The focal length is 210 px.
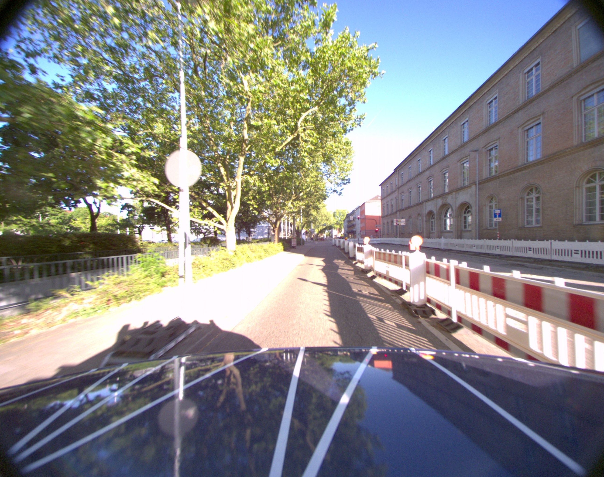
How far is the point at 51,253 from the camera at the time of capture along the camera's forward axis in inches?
352

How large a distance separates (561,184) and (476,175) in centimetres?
719

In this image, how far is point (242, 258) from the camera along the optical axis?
11.8m

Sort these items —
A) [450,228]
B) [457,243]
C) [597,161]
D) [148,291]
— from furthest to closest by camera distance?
[450,228], [457,243], [597,161], [148,291]

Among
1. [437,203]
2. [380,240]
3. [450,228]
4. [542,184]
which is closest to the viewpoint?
[542,184]

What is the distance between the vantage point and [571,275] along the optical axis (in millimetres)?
9092

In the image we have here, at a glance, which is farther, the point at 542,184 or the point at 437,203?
the point at 437,203

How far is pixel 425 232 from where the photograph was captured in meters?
28.4

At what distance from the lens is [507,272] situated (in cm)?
945

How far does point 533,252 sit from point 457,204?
11194 millimetres

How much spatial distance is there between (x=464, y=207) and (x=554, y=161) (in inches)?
342

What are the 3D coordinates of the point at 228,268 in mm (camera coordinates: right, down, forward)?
(-3389, 1246, 9658)

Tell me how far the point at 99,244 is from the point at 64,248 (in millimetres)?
1266

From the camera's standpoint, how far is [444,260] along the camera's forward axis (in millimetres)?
14052

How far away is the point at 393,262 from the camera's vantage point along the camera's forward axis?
20.0 ft

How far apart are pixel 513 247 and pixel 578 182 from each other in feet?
14.0

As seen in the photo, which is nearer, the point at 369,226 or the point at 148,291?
the point at 148,291

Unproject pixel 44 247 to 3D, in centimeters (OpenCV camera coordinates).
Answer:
(-1054, 25, 863)

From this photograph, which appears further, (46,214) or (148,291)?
(46,214)

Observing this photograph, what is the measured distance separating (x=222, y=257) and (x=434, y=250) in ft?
65.2

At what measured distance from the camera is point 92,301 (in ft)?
15.7

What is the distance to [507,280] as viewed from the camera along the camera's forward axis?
7829 millimetres

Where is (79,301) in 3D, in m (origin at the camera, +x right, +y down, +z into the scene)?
(-5.80, 1.57, 5.49)
